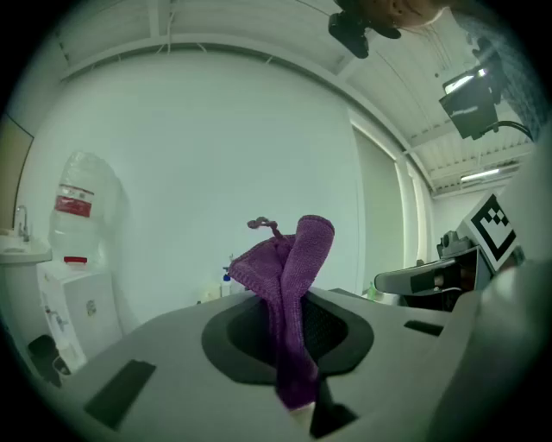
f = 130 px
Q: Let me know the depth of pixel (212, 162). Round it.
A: about 58 centimeters
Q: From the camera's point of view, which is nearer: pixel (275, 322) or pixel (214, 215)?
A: pixel (275, 322)
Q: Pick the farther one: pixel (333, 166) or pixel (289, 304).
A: pixel (333, 166)
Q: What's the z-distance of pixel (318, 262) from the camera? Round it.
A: about 9 centimeters
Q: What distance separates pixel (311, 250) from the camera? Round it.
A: about 9 centimeters
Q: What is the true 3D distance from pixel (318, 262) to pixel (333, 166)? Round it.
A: about 97 centimeters
